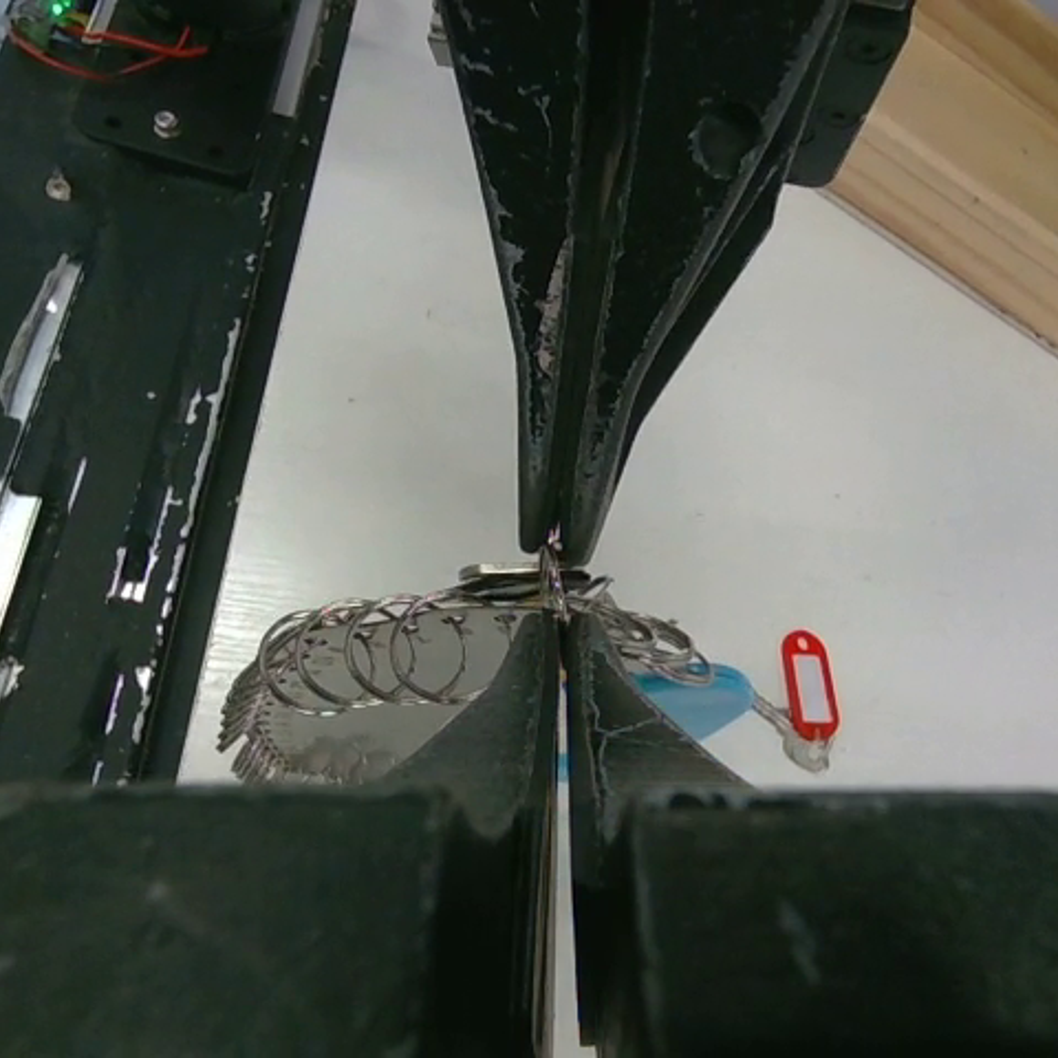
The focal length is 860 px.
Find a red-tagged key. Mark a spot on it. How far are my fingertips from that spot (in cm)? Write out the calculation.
Where the fingertips would meet: at (566, 629), depth ≈ 14.9 cm
Red-tagged key: at (814, 717), depth ≈ 36.2 cm
Ahead = object depth − fingertip depth = 36.2 − 14.9 = 21.3 cm
Right of the fingertips ≈ 10.2 cm
Down from the fingertips ≈ 6.1 cm
Total distance = √(ahead² + right² + down²) = √(21.3² + 10.2² + 6.1²) = 24.4 cm
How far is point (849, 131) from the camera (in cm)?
13.9
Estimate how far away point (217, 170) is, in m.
0.36
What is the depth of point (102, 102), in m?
0.35
